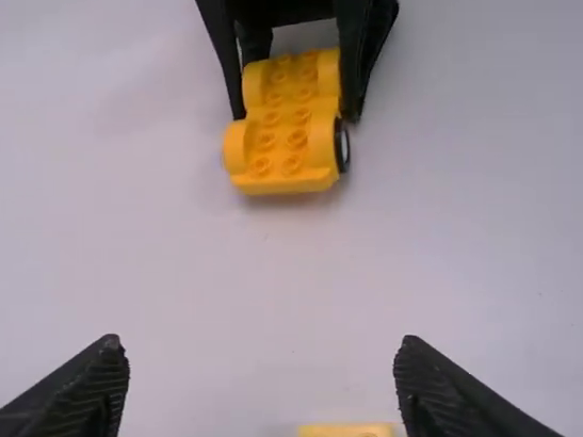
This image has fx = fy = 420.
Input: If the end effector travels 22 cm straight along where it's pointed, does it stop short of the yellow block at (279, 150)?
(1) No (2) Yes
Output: (1) No
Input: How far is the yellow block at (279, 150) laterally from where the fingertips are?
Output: right by 11 mm
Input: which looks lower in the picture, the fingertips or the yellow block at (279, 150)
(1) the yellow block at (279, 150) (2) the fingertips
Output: (2) the fingertips
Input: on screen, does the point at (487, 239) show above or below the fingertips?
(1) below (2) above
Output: (2) above
